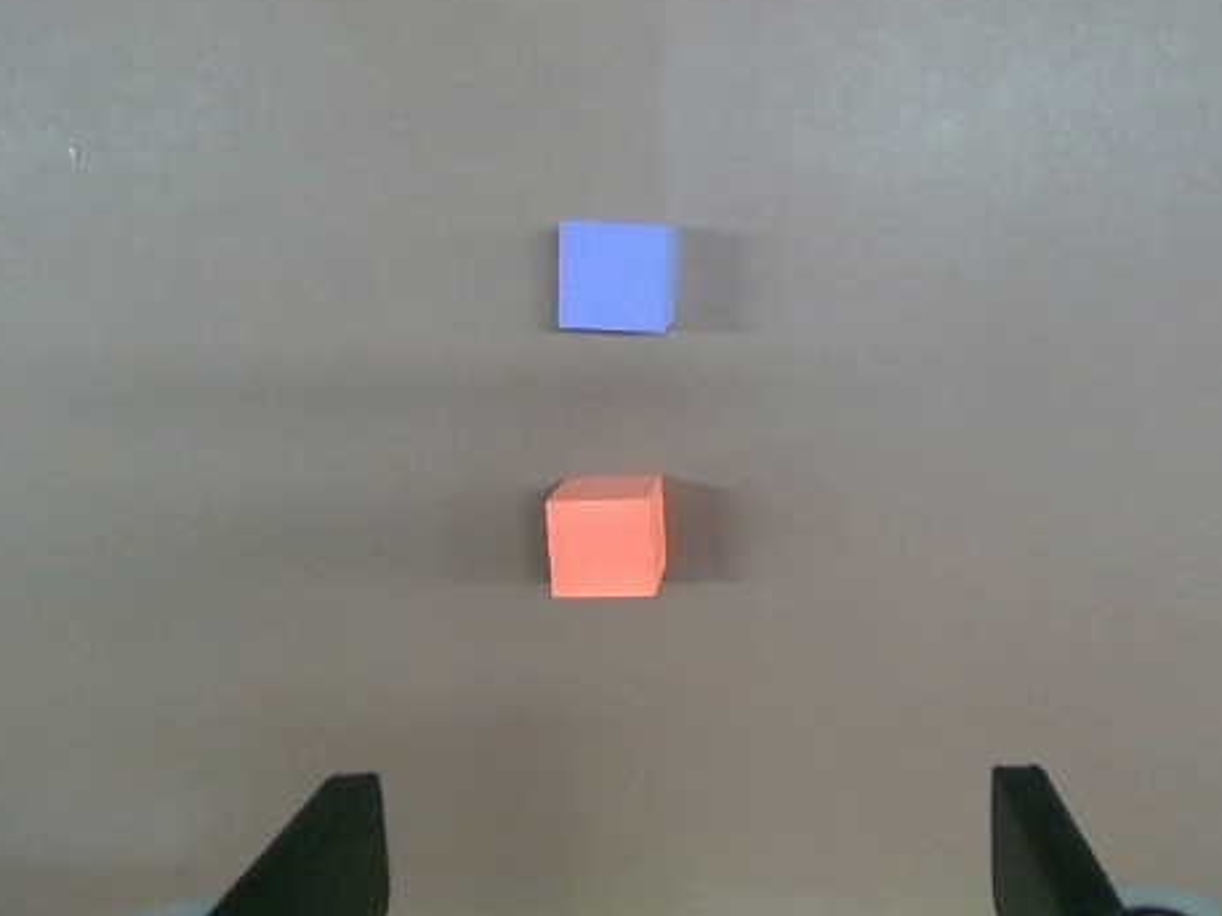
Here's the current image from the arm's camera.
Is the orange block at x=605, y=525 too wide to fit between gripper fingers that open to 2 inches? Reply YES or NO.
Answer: YES
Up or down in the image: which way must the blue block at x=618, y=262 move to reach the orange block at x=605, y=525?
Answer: down
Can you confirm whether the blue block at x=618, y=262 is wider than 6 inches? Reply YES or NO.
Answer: NO
